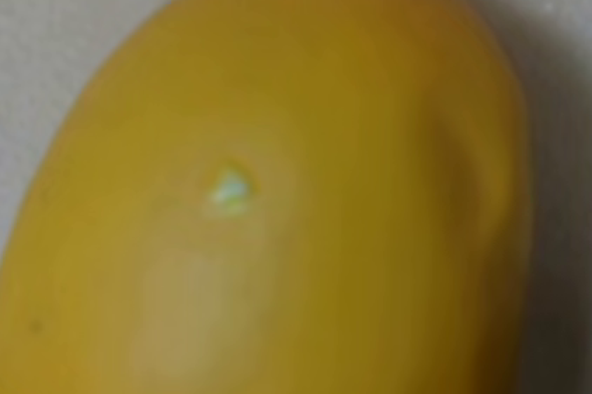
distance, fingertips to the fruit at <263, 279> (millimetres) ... 51
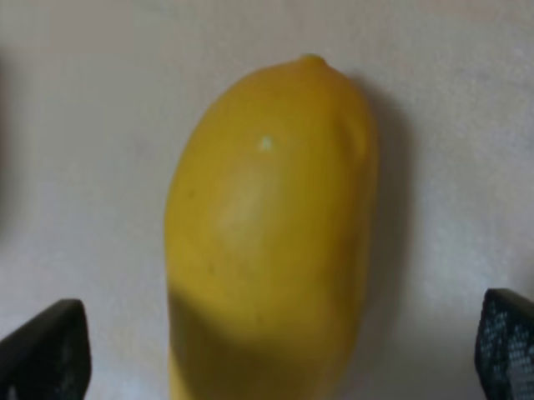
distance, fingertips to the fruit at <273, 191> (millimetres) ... 32
